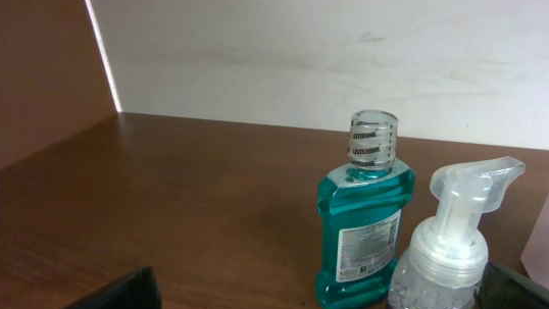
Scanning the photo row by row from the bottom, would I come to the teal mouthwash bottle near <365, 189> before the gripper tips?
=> No
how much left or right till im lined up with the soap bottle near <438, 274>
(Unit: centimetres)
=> 6.1 to the right
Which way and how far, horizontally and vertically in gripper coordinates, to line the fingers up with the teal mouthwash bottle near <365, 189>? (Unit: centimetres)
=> 3.0 to the right, then 4.2 down
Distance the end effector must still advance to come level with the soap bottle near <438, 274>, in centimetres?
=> 6.0
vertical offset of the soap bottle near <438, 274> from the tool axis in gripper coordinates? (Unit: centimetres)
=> 5.6 down
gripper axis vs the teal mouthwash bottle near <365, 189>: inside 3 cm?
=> No
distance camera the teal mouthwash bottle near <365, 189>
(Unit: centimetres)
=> 22.6
